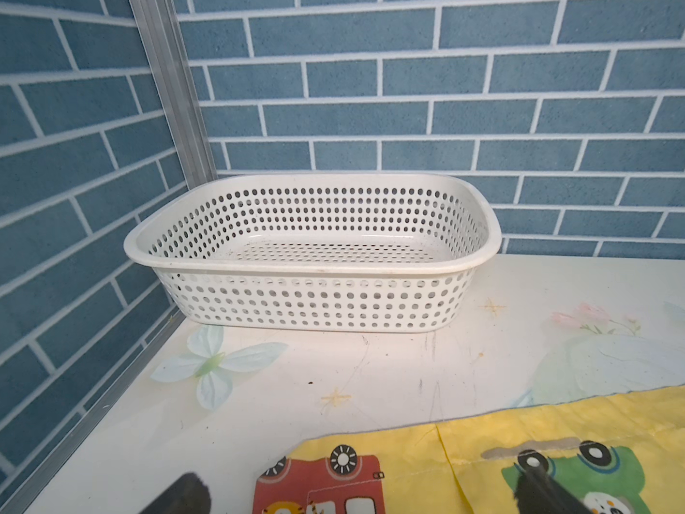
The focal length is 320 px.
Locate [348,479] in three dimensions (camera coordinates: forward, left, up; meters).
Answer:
(0.200, -0.004, -0.135)

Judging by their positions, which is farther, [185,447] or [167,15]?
[167,15]

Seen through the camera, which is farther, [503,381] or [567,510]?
[503,381]

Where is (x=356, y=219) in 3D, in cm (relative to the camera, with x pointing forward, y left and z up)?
(46.3, -2.1, 4.7)

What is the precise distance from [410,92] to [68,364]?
0.446 m

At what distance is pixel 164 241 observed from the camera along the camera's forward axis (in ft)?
1.185

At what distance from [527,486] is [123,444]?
269mm

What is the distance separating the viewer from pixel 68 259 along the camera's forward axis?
0.316 m

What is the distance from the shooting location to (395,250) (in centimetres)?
43.9

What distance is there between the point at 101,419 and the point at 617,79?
1.882 ft

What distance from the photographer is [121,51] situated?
38.2 centimetres

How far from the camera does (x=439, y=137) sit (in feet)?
1.355

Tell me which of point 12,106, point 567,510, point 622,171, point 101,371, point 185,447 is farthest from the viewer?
point 622,171

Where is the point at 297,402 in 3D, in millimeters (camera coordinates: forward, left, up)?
(252, 35, -109)

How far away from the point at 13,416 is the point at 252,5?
440 mm

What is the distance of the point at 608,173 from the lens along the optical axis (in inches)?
15.18

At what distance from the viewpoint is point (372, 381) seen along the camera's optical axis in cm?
26.3

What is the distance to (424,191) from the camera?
1.420 ft

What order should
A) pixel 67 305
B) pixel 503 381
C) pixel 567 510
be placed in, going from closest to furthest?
pixel 567 510, pixel 503 381, pixel 67 305

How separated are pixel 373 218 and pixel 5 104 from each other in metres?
0.357

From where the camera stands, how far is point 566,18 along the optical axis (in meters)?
0.340

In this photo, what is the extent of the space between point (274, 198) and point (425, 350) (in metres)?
0.294

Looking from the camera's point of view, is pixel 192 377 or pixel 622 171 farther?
pixel 622 171
